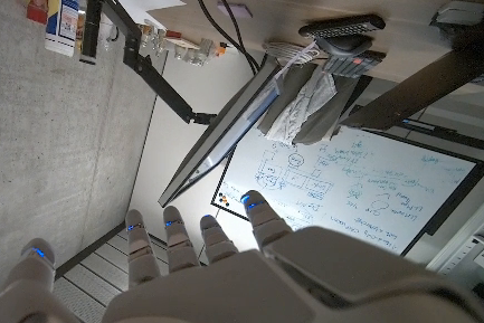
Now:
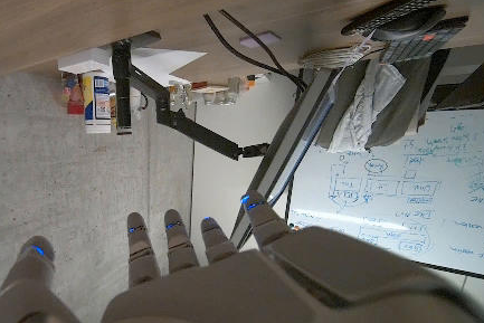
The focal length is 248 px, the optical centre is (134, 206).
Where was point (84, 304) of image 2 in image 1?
[18, 228]
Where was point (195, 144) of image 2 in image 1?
[156, 97]
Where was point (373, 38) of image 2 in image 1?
[319, 46]
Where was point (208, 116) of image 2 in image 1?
[174, 71]
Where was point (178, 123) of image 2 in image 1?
[143, 69]
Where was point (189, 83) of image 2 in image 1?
[164, 29]
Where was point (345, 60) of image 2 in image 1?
[292, 57]
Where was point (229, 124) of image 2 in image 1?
[191, 87]
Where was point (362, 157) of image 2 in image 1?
[289, 149]
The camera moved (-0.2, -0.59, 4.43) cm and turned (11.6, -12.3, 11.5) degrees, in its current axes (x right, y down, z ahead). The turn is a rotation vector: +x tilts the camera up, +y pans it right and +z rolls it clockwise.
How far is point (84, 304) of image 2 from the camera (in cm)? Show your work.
Same point in image 1: (18, 228)
Lens distortion: small, but non-square pixels can throw off triangulation
Depth ≈ 141.0 cm
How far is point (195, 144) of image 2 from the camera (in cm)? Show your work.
Same point in image 1: (156, 97)
Lens distortion: small, but non-square pixels can throw off triangulation
Depth ≈ 234.3 cm
